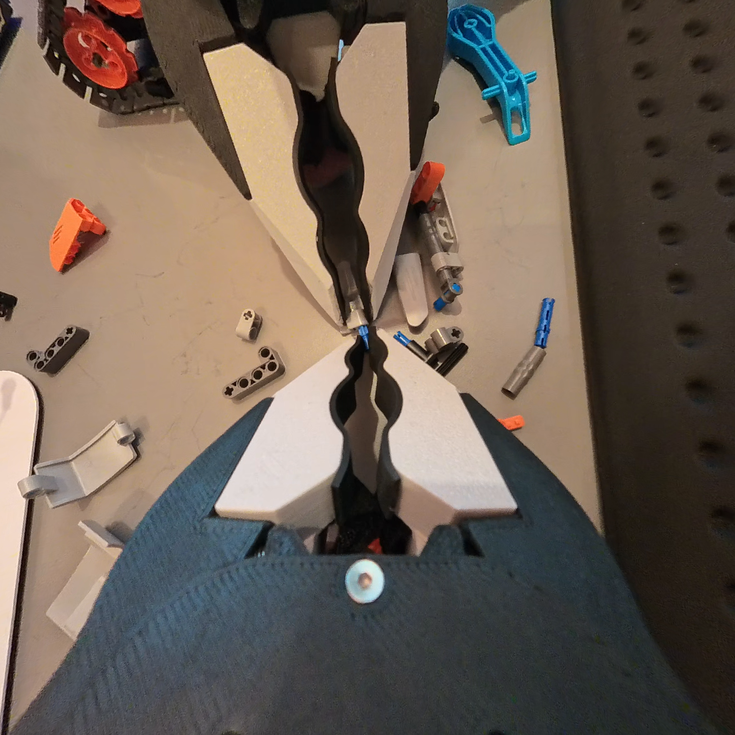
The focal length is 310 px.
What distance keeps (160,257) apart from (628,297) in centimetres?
23.9

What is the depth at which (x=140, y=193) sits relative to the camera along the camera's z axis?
0.196 meters

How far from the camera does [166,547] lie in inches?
2.25

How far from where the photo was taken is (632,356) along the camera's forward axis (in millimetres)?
121

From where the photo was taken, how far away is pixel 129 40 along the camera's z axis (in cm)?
19.8

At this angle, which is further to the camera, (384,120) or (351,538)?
(351,538)

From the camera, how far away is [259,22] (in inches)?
3.72

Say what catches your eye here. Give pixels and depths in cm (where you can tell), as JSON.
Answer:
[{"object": "turquoise lever", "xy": [493, 67], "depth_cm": 16.2}, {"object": "treaded wheel", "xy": [95, 55], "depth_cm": 19.3}, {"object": "grey angled beam", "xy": [254, 373], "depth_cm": 15.3}, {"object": "blue pin", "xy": [364, 335]}, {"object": "grey table", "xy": [159, 246], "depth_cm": 18.5}, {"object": "orange wedge", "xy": [73, 234], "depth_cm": 17.9}]

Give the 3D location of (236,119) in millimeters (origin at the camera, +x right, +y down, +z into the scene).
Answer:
(-44, -83, 103)

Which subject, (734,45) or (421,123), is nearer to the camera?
(421,123)

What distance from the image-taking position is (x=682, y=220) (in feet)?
0.410

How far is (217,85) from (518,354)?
0.496 feet

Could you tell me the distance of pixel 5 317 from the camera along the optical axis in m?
0.189

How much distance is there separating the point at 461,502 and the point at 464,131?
0.197 meters

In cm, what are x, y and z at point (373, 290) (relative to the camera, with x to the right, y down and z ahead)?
(0.3, -3.4, 13.7)

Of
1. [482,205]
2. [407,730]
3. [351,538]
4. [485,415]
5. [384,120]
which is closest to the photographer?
[407,730]

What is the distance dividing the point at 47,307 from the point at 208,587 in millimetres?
228

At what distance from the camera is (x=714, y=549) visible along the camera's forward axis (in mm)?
100
